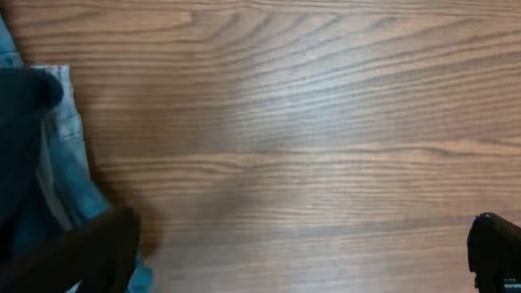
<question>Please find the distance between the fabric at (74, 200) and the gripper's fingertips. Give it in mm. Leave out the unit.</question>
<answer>226</answer>
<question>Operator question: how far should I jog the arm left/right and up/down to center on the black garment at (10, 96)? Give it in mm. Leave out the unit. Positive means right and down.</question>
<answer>-130, -7</answer>
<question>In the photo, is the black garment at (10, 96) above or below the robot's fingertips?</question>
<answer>above</answer>
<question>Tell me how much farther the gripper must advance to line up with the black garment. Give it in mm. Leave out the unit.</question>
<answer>66</answer>
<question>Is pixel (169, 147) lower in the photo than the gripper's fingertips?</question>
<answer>no</answer>
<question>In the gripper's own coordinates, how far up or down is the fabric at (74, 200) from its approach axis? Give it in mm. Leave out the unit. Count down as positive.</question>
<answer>100</answer>
